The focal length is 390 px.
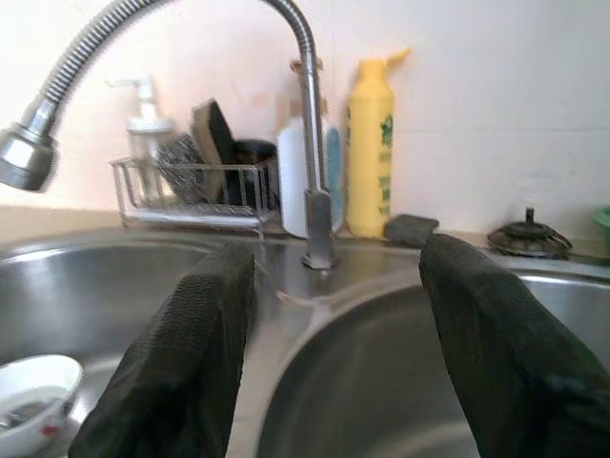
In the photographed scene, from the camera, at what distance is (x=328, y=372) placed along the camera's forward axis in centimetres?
28.3

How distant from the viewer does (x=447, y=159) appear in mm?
426

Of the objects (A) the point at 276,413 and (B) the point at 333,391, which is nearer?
(A) the point at 276,413

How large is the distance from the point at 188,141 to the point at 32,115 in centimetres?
18.9

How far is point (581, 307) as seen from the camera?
326 mm

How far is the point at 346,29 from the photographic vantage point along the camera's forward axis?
0.42 metres

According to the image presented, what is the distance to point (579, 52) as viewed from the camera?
1.199 ft

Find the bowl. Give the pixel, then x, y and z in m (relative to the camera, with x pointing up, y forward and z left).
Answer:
[29,391], at (-0.180, 0.416, 0.295)

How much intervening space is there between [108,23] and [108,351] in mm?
362

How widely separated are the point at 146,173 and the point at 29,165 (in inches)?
9.08

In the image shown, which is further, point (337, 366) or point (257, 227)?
point (257, 227)

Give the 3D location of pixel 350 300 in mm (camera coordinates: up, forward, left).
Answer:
(-64, 325, -38)

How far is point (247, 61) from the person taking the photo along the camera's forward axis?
1.524 ft

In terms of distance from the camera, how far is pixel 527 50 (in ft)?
1.24

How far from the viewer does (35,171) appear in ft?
0.92

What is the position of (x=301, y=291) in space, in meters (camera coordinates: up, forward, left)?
(-0.060, 0.344, 0.003)

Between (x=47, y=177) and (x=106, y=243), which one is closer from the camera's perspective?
(x=47, y=177)

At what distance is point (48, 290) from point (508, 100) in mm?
550
